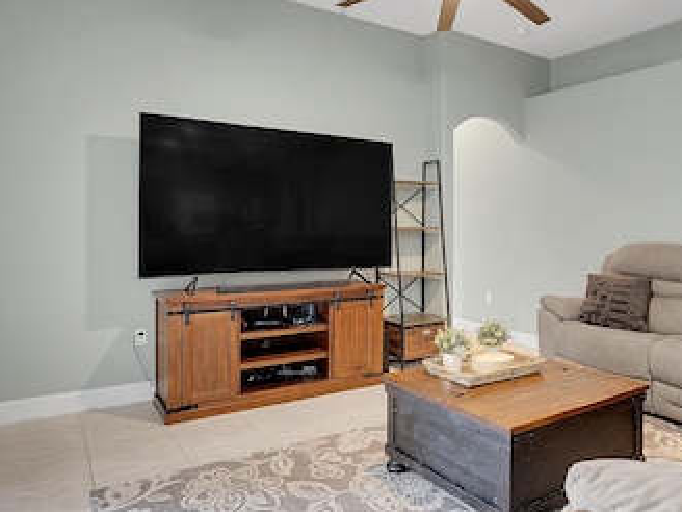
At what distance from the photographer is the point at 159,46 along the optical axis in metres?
4.14

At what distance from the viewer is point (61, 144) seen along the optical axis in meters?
3.96

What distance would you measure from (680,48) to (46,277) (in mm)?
4865

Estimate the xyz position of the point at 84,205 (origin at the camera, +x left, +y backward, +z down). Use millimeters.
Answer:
(1543, -4028, -334)

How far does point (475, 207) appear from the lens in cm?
621

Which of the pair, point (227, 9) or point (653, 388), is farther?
point (227, 9)

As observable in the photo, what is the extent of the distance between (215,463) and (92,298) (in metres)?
1.52

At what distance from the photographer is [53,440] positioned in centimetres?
359

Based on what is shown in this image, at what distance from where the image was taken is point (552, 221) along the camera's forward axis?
17.1ft

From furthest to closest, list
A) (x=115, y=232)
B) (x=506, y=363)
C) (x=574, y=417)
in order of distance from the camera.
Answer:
(x=115, y=232) > (x=506, y=363) > (x=574, y=417)

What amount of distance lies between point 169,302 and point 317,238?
3.77ft

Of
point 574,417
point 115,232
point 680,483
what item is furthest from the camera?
point 115,232

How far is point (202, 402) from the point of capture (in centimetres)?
383

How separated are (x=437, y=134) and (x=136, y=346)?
2.85m

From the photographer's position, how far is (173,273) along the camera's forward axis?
3990 mm

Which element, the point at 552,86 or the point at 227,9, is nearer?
the point at 227,9

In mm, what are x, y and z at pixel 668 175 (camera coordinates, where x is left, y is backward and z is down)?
(-2616, -4144, -637)

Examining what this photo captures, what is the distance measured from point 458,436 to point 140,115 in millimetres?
2794

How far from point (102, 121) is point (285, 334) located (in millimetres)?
1786

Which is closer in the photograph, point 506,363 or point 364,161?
point 506,363

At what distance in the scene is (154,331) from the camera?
422cm

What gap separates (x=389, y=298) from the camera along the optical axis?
16.7 feet

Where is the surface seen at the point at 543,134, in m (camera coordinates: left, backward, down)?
(-1.98, -5.27, -1.19)
